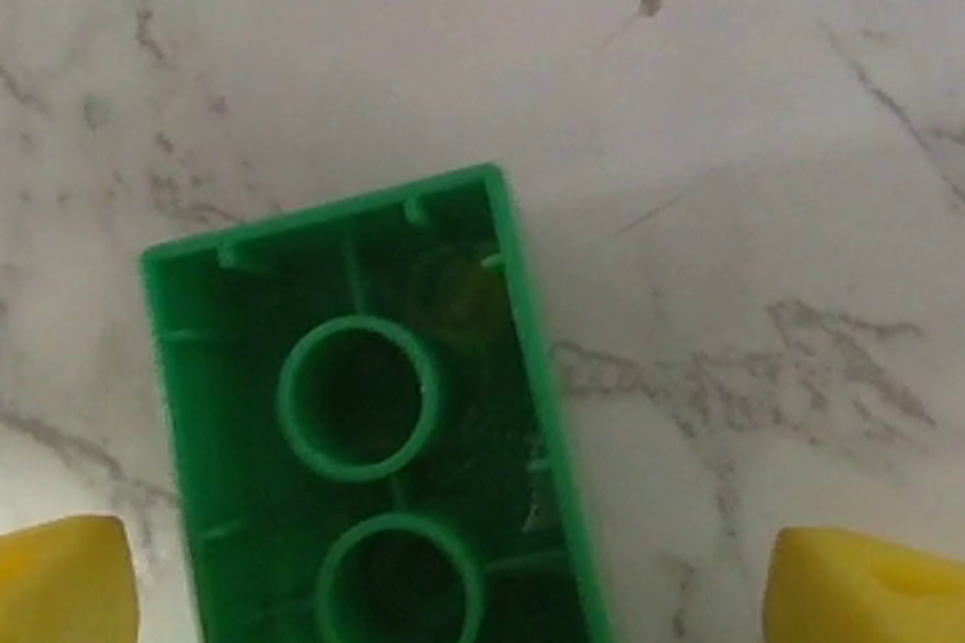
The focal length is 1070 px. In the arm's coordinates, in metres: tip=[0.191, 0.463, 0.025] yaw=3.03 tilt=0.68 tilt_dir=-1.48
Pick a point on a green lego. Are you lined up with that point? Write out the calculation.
Green lego: at (387, 538)
Where the gripper would land if lowered straight down: (452, 578)
Error right in the picture ≈ -0.004 m
Error up in the picture ≈ 0.004 m
Picture right, in the arm's axes = (cos(yaw), sin(yaw)) = (cos(3.03), sin(3.03)) = (-0.994, 0.111)
Picture up, in the arm's axes = (-sin(yaw), cos(yaw)) = (-0.111, -0.994)
Move = error right × picture right + error up × picture up = -0.004 × (-0.994, 0.111) + 0.004 × (-0.111, -0.994) = (0.004, -0.004) m
Target = tip + move = (0.191, 0.463) + (0.004, -0.004) = (0.195, 0.459) m
Distance to move = √(0.004² + (-0.004)²) = 0.006 m
Lined up (within 0.02 m)? 0.006 < 0.02, so yes
